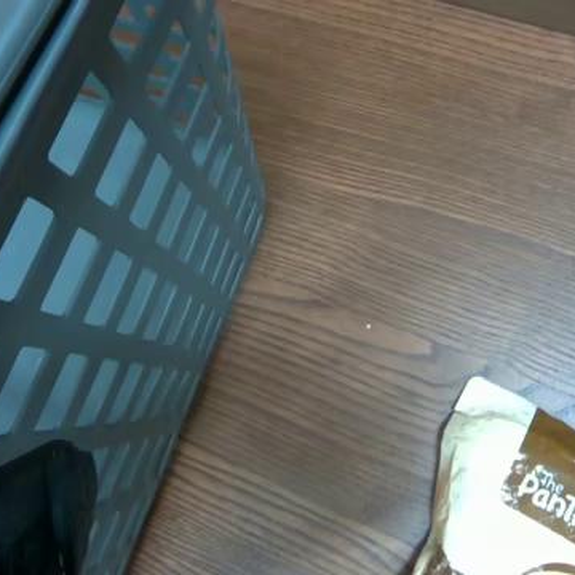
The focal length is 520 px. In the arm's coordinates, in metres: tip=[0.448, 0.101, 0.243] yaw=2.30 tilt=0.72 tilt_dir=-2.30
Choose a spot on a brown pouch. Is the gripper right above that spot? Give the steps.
Brown pouch: at (510, 521)
Going straight down, the gripper lands at: (369, 440)
Error right in the picture: about 0.079 m
Error up in the picture: about -0.042 m
Picture right, in the arm's axes = (cos(yaw), sin(yaw)) = (cos(2.30), sin(2.30)) = (-0.666, 0.746)
Picture up, in the arm's axes = (-sin(yaw), cos(yaw)) = (-0.746, -0.666)
Move = error right * picture right + error up * picture up = 0.079 * (-0.666, 0.746) + (-0.042) * (-0.746, -0.666) = (-0.021, 0.087) m
Goal = tip + move = (0.448, 0.101) + (-0.021, 0.087) = (0.427, 0.188) m
Distance to move = sqrt((-0.021)^2 + 0.087^2) = 0.089 m
Lined up (within 0.02 m)? 0.089 >= 0.02, so no
